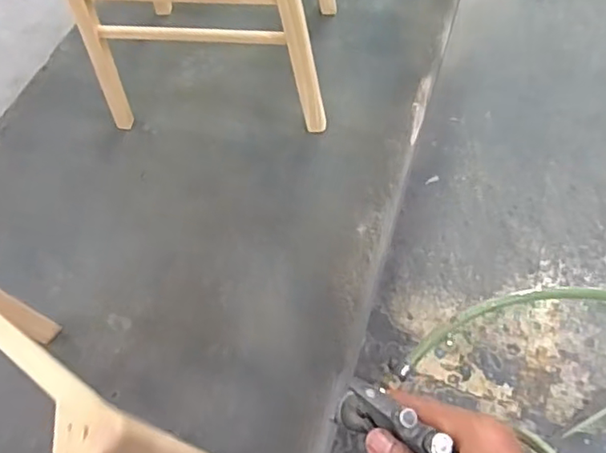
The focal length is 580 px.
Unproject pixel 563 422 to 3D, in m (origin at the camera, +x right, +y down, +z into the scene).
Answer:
(0.571, 0.425, 1.365)

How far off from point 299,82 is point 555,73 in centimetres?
108.5

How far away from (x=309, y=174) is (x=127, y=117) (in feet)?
1.530

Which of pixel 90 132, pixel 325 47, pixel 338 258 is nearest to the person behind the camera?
pixel 338 258

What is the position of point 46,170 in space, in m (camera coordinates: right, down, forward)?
(-0.597, -0.131, 1.317)

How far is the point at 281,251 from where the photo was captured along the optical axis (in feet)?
3.981

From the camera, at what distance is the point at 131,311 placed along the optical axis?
3.785 ft

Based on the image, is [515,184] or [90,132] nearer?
[90,132]

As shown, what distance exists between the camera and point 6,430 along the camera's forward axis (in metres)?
1.024

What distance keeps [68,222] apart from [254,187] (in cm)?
41.4

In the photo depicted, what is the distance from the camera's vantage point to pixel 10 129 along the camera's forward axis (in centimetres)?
139.1

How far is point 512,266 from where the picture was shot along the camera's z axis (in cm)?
156.3

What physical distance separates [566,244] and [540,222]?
0.085m

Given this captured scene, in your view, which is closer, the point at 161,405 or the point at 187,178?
the point at 161,405

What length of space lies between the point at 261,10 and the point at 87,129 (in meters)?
0.608

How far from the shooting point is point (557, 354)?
4.780 feet

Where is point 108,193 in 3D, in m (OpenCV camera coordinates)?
(-0.439, -0.077, 1.287)

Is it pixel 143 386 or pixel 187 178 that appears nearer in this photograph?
pixel 143 386

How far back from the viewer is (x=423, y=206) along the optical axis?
66.70 inches

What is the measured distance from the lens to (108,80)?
4.192 feet

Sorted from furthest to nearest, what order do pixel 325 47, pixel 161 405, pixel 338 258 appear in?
pixel 325 47 → pixel 338 258 → pixel 161 405

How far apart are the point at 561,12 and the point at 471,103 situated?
566mm

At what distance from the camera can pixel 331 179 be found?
4.217ft
